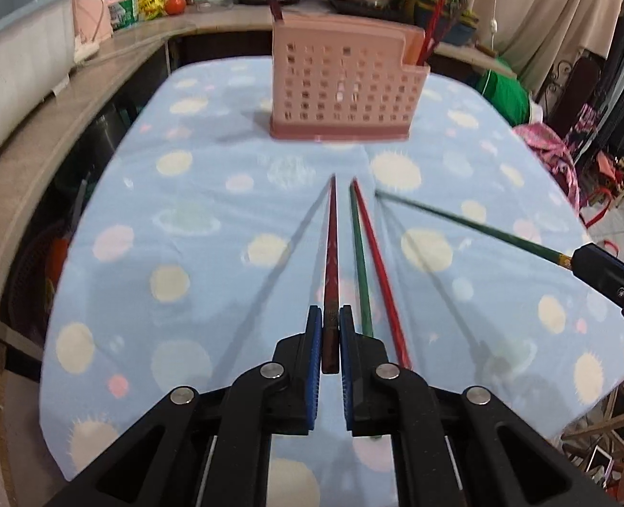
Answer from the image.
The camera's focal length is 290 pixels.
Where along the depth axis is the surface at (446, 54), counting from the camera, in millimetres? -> 654 millimetres
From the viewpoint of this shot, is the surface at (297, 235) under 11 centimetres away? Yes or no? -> no
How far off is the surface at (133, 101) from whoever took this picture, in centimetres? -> 56.7 centimetres
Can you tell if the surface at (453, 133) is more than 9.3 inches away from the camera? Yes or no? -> yes
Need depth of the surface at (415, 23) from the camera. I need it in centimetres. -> 72.8 centimetres
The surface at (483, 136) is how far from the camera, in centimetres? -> 40.1 centimetres
